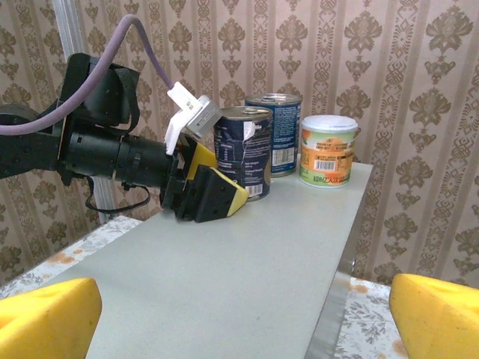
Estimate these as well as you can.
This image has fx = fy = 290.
To set a cup at the far right of the pair in the image, next to which object should it go, the orange can at [327, 149] or the blue-labelled can at [243, 153]?
the orange can

Which gripper side, left or right, should face the orange can at [327, 149] for a sideways push, as the camera sees it?
right

